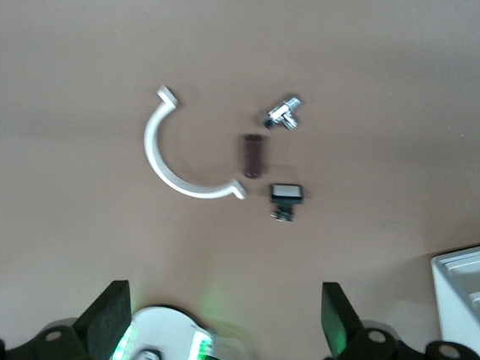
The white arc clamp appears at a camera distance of 0.511 meters.
